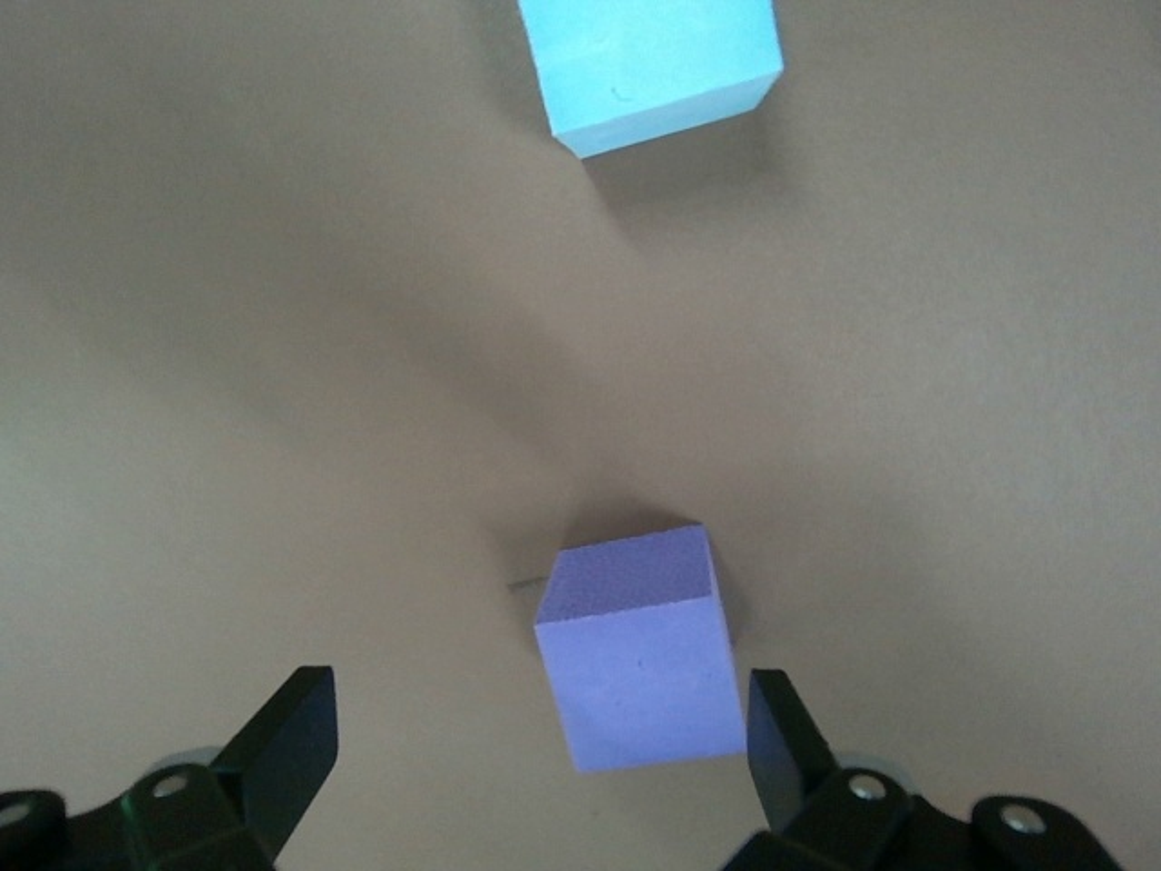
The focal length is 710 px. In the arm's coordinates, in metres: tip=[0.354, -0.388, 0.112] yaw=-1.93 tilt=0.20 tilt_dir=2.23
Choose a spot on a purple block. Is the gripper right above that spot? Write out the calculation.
Purple block: pixel (637, 648)
Going straight down, the gripper lands at: (593, 519)
Offset right in the image ≈ 0.021 m
Offset up in the image ≈ -0.018 m
Image right, in the arm's axes = (cos(yaw), sin(yaw)) = (cos(-1.93), sin(-1.93)) = (-0.352, -0.936)
Image up, in the arm's axes = (-sin(yaw), cos(yaw)) = (0.936, -0.352)
Move = offset right × image right + offset up × image up = 0.021 × (-0.352, -0.936) + (-0.018) × (0.936, -0.352) = (-0.024, -0.013) m
Goal = tip + move = (0.354, -0.388) + (-0.024, -0.013) = (0.330, -0.401) m
Distance to move = √((-0.024)² + (-0.013)²) = 0.027 m
Lined up (within 0.02 m)? 0.027 ≥ 0.02, so no
